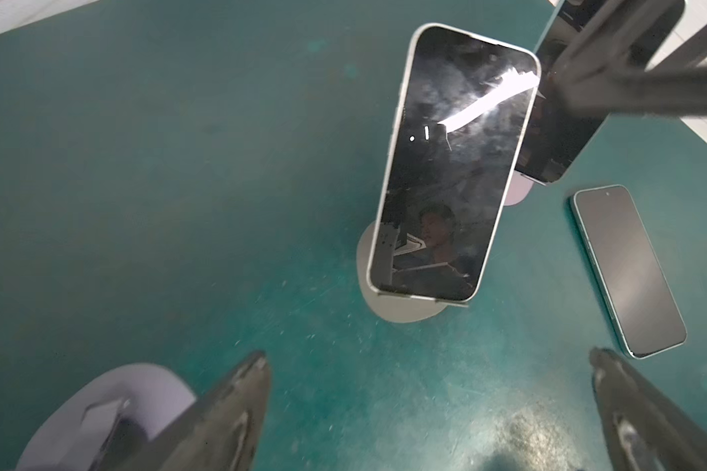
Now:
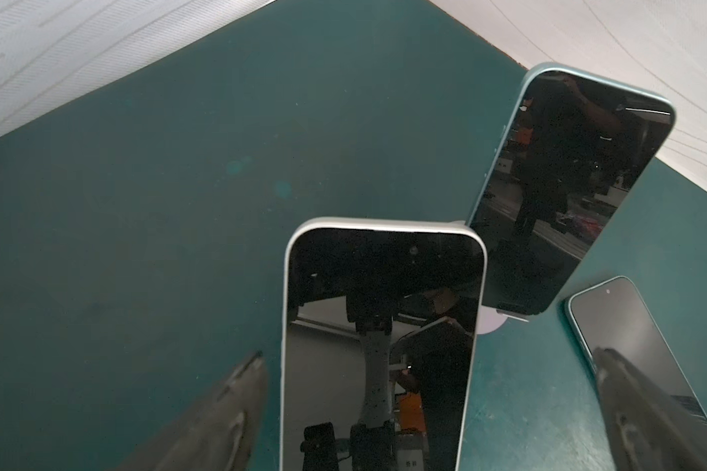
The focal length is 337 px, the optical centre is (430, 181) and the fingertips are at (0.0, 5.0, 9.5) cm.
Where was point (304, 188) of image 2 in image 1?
[368, 72]
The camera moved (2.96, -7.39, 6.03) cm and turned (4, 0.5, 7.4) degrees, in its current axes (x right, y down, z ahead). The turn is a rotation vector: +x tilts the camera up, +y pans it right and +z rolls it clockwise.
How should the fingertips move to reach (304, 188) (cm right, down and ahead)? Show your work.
Match in image 1: (368, 72)
Lens distortion: small, but non-square pixels can throw off triangulation
Estimated depth ≈ 28.2 cm
Right of the camera = (x - centre x) * depth / focal length = (304 - 430) * 28.2 / 337 = -10.5 cm
Down from the camera = (y - centre y) * depth / focal length = (188 - 181) * 28.2 / 337 = 0.6 cm
Offset = (right, down, depth) - fingertips = (-10.5, 0.6, 28.2) - (0.0, 5.0, 9.5) = (-10.5, -4.4, 18.7) cm
Between the fingers? no
